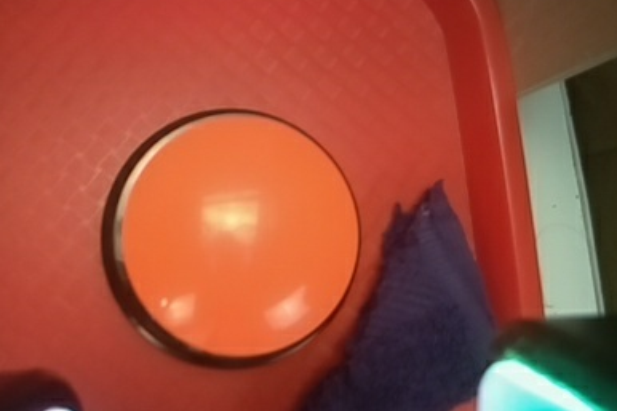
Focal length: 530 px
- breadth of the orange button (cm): 7.8
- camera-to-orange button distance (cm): 15.8
